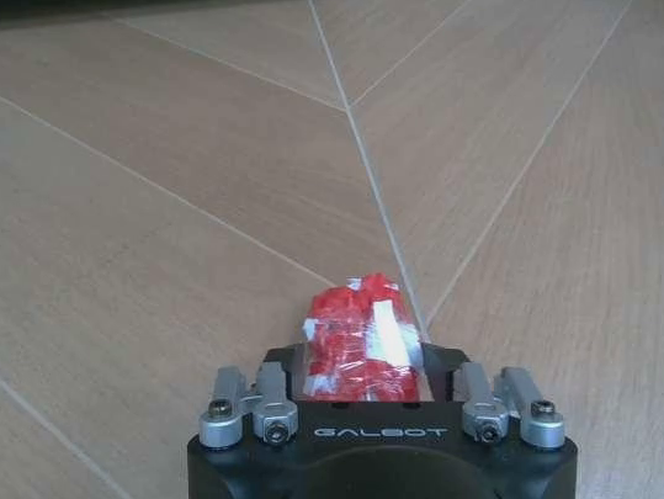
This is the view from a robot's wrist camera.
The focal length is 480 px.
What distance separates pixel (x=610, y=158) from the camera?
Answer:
Roughly 34.0 centimeters from the viewpoint.
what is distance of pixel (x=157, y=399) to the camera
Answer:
Looks like 21.3 centimeters.
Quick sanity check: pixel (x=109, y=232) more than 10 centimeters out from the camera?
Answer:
yep
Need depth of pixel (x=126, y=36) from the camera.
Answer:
The depth is 40.7 centimeters.
